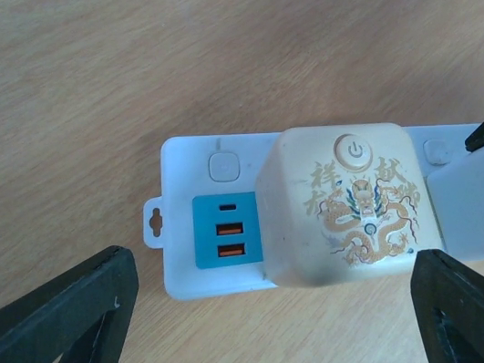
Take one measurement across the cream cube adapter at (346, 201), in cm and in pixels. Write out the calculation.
Physical span ≈ 5.4 cm
Edge pixels: (337, 125), (356, 279)
Span in pixels = √((356 - 337)² + (279 - 125)²) = 155 px
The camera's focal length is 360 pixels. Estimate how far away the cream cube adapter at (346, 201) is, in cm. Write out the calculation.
Depth = focal length · physical span / span in pixels = 360 · 5.4 / 155 = 12.5 cm
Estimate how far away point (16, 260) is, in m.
0.173
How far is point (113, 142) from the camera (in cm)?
20.4
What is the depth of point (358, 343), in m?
0.191
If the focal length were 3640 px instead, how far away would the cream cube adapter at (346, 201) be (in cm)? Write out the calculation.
Depth = focal length · physical span / span in pixels = 3640 · 5.4 / 155 = 126.8 cm
